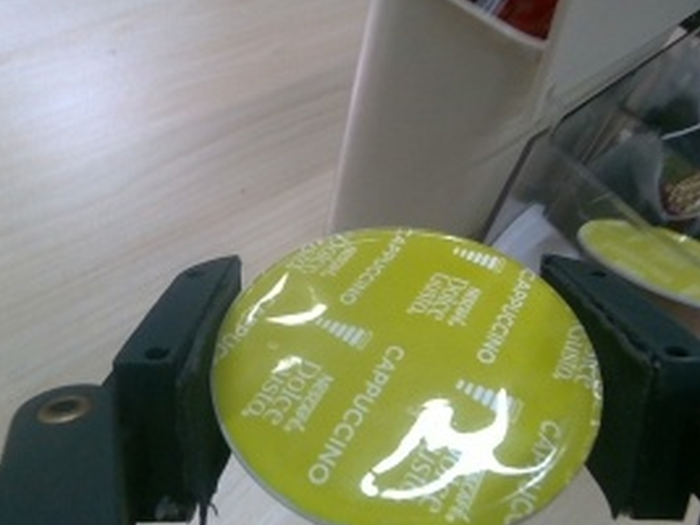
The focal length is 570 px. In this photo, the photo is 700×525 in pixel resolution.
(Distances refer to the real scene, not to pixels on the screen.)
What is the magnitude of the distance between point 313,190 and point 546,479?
24.7cm

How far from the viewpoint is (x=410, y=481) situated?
6.0 cm

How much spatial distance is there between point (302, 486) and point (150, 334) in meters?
0.028

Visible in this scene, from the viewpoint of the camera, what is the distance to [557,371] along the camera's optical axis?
0.071 meters

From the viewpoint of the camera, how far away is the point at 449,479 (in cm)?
6.1

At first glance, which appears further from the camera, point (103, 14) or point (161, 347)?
point (103, 14)

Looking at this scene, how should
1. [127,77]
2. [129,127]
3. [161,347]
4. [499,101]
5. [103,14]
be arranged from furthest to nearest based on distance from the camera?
[103,14]
[127,77]
[129,127]
[499,101]
[161,347]

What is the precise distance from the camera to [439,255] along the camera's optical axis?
3.34 inches

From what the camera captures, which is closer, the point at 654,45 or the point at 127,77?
the point at 654,45

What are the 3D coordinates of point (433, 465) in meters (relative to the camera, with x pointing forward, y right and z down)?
(0.062, 0.009, 0.022)

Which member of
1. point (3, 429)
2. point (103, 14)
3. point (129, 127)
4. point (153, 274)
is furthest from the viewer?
point (103, 14)

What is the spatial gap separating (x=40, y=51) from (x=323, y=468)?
1.165 feet

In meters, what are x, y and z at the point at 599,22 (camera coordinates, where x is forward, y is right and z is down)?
(0.149, 0.065, -0.063)

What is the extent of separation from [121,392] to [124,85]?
302 millimetres

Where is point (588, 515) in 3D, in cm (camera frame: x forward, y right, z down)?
(21.4, 8.9, 9.5)

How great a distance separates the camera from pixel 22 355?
0.687ft

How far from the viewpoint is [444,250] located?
0.282 ft

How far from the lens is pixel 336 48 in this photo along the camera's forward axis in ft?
1.302

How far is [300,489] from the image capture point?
2.38 inches

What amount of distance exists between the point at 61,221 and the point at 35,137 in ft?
0.205

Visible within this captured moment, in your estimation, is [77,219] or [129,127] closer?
[77,219]

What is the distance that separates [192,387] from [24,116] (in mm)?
285

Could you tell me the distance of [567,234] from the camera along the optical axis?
193 mm
